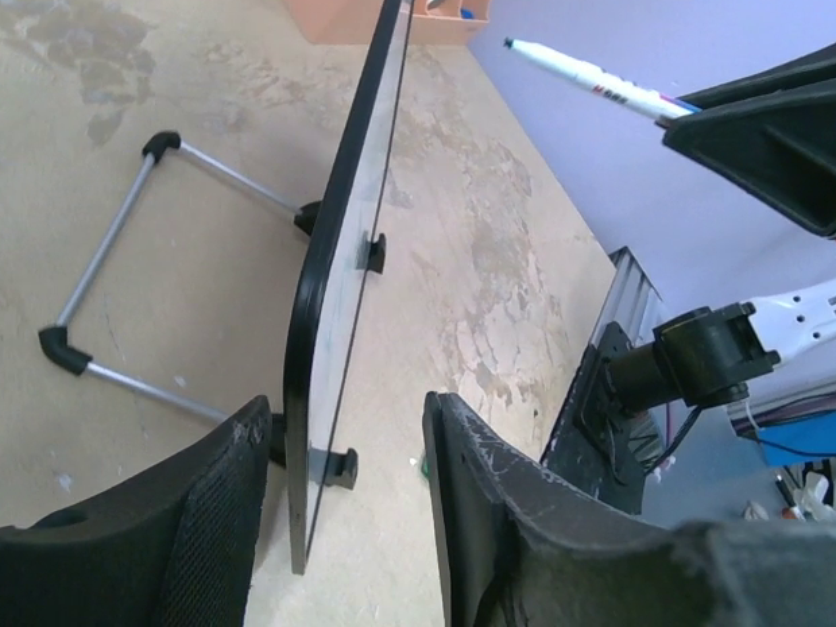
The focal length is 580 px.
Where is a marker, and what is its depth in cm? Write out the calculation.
Position in the image: (641, 100)
Opposite edges: (505, 44), (681, 116)
Apparent span = sqrt((681 - 505)**2 + (116 - 44)**2) = 190 px
Real span ~ 8.0 cm
Depth = focal length * real span / apparent span = 580 * 8.0 / 190 = 24.4 cm
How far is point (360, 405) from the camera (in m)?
0.37
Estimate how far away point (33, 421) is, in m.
0.24
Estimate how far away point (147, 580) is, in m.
0.06
